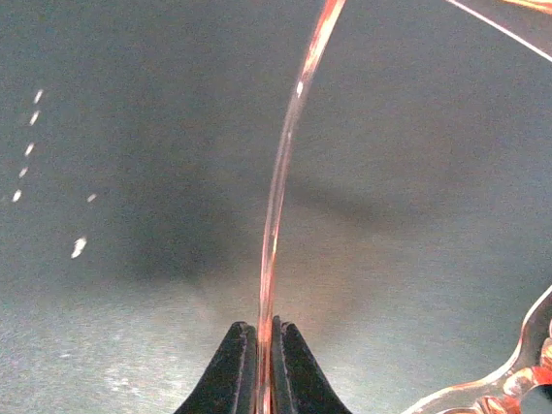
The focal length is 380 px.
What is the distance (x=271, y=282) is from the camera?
0.12 meters

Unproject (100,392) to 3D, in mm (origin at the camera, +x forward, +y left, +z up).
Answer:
(113, 54, -57)

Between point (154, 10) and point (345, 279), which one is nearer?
point (154, 10)

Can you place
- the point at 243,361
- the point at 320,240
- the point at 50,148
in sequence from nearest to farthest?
the point at 243,361 → the point at 50,148 → the point at 320,240

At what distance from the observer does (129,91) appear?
4.11 inches

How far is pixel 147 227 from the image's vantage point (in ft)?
0.36

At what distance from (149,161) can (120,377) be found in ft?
0.22

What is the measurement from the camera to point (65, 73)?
100mm

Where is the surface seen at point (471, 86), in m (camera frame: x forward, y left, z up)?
(0.132, -0.067, 0.041)

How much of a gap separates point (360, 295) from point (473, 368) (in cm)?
6.1

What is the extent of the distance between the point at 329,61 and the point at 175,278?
0.268ft

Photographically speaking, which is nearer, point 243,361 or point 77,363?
point 243,361

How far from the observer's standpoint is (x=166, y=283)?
114 mm

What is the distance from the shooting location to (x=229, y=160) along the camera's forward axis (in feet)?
0.37

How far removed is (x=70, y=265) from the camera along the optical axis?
0.349 ft

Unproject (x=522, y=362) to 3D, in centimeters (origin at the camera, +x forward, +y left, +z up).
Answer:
(15.2, -9.8, -6.2)

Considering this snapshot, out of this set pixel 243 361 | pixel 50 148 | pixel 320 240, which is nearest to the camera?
pixel 243 361

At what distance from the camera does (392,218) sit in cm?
13.1

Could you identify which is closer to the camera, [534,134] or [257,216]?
[257,216]

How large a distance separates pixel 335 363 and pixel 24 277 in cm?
10.2

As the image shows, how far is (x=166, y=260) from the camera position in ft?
0.37

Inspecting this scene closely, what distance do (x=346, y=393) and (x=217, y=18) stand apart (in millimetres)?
130

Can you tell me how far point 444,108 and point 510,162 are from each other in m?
0.04
